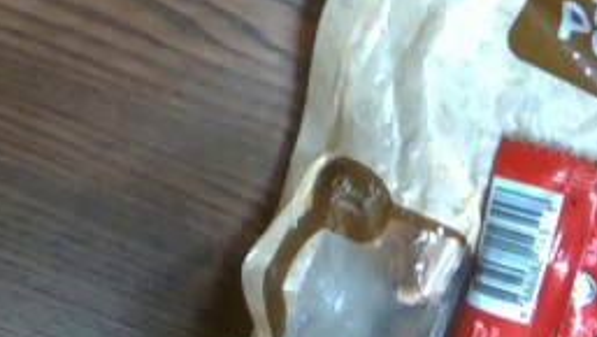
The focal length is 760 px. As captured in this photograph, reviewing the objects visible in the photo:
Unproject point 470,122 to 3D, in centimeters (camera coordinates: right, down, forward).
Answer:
(4.1, -1.2, 19.9)

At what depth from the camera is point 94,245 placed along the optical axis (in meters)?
0.223

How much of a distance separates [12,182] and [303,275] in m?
0.089

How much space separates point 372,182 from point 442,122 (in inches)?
0.92

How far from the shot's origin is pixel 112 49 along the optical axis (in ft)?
0.696

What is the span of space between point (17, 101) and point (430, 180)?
11.7 centimetres

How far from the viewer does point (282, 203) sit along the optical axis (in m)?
0.225

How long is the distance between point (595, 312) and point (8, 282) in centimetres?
16.0

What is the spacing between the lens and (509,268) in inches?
7.85

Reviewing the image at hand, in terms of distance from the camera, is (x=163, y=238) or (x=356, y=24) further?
(x=163, y=238)

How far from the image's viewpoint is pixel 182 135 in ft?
0.721

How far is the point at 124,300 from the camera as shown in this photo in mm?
228

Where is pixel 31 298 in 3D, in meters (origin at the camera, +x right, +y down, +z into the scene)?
(-0.082, 0.041, 0.225)

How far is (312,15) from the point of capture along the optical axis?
0.711 ft

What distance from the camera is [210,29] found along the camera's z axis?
0.704ft

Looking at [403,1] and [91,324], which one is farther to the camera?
[91,324]

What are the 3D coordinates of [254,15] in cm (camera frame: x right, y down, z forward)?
(-1.3, -4.4, 21.5)

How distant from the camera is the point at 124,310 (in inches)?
8.99

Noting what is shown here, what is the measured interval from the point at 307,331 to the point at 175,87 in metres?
0.077

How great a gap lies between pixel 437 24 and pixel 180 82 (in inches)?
2.81

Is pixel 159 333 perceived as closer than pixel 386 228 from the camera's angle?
No
